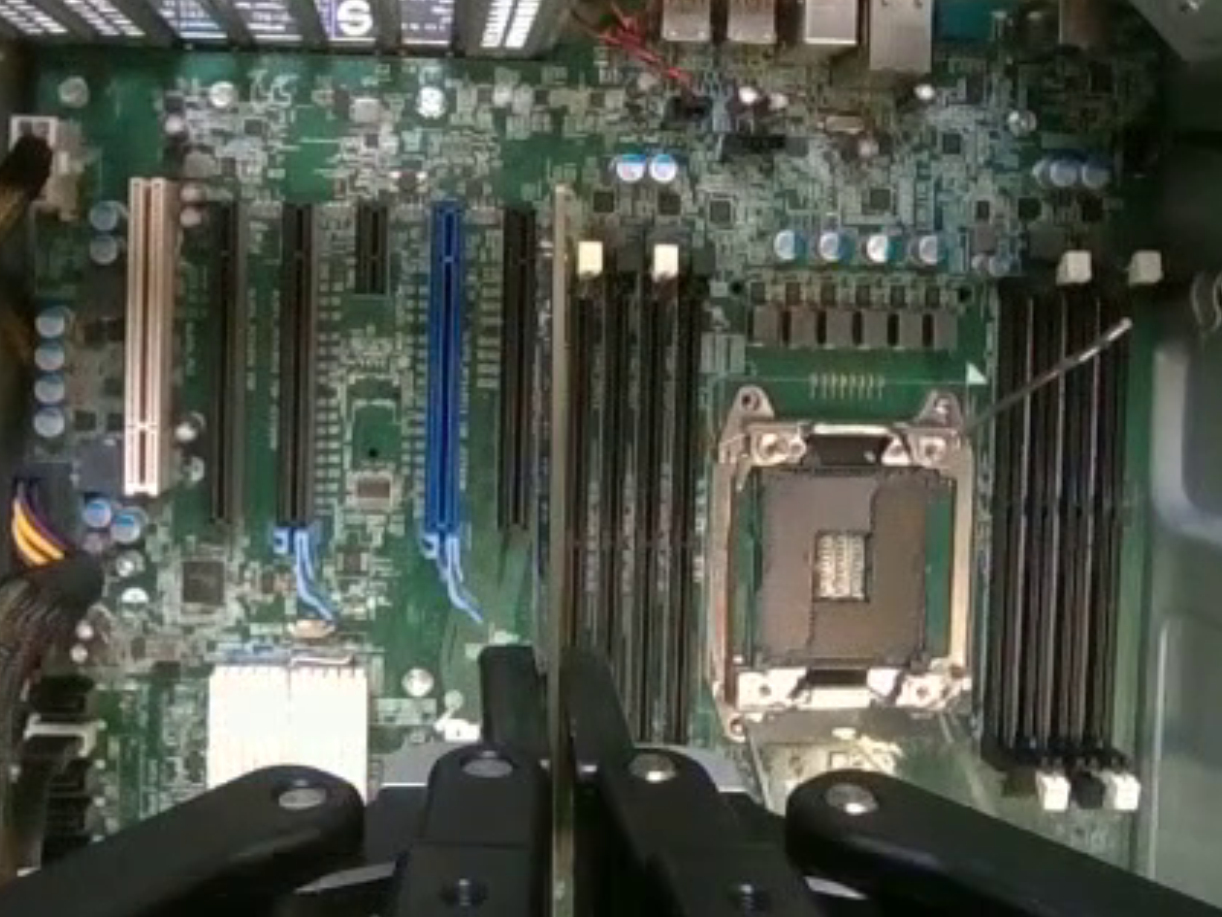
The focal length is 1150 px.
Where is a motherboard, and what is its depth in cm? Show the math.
Pixel: (618, 353)
Edge pixels: (34, 397), (1142, 427)
Span in pixels = √((1142 - 34)² + (427 - 397)²) = 1108 px
Real span ≈ 31.6 cm
Distance = focal length × real span / span in pixels = 1150 × 31.6 / 1108 = 32.8 cm
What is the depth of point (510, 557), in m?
0.327
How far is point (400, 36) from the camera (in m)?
0.302
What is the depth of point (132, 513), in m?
0.317
